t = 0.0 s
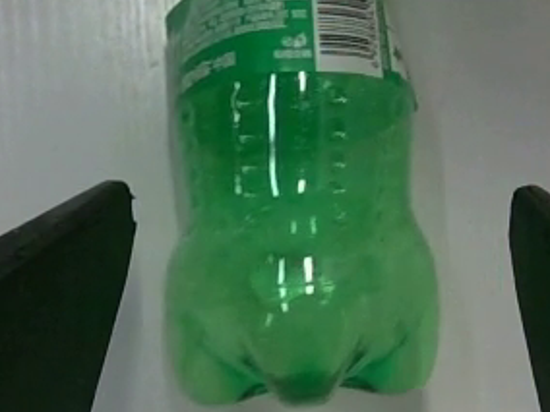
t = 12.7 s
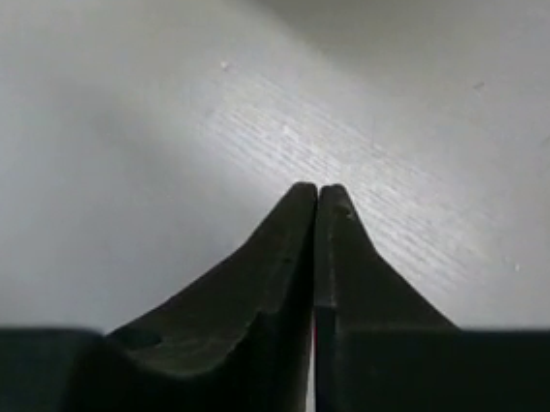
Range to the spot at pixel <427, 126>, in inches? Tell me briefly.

15.6 inches from the camera.

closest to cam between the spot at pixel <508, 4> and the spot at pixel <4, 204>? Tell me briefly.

The spot at pixel <508, 4>, by the look of it.

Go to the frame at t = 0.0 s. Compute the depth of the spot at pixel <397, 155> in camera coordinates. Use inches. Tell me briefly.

Roughly 6.7 inches.

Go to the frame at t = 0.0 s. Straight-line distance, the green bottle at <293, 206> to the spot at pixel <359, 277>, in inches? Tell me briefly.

Straight line: 0.8 inches.

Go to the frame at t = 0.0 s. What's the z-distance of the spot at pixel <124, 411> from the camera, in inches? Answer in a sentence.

Its depth is about 8.5 inches.

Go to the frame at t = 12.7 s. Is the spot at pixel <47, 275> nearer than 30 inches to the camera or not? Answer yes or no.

Yes

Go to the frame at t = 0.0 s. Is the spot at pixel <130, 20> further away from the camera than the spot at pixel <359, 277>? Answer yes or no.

Yes

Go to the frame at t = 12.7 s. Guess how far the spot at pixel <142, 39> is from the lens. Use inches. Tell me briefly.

Estimated at 19.0 inches.

